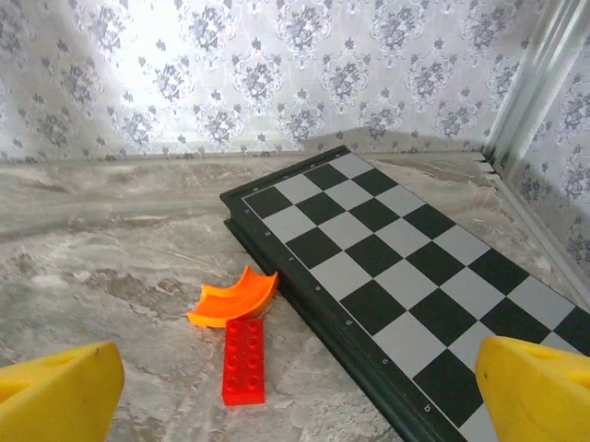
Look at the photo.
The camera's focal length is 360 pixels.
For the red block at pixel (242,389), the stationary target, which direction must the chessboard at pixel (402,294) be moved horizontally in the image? Left.
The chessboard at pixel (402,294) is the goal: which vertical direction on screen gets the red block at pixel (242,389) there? Up.
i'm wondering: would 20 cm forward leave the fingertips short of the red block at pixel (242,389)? No.
